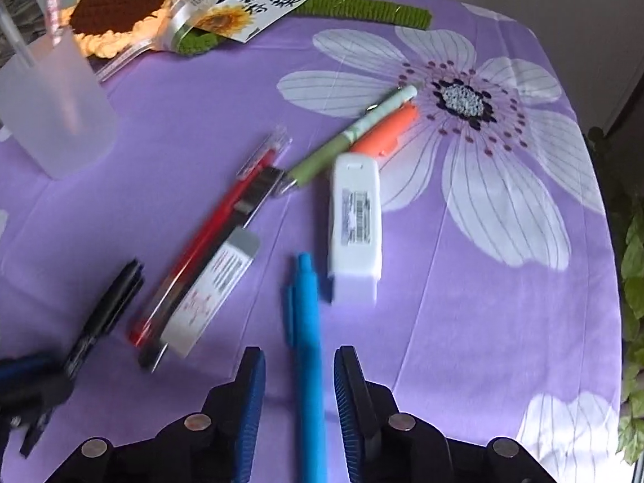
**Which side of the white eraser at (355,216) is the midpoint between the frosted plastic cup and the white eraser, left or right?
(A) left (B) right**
A

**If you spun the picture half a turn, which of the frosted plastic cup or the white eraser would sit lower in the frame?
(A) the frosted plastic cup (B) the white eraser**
A

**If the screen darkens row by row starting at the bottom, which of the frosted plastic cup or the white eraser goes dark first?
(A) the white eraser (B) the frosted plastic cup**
A

